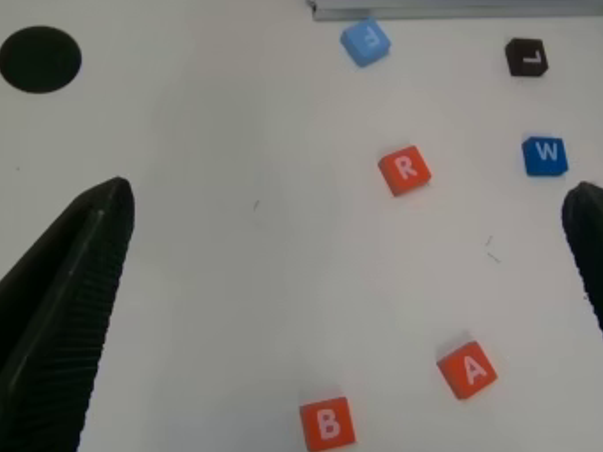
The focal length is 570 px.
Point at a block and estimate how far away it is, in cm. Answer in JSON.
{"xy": [328, 426], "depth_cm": 36.6}
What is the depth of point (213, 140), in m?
0.430
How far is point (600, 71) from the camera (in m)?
0.527
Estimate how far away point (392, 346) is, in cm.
40.6
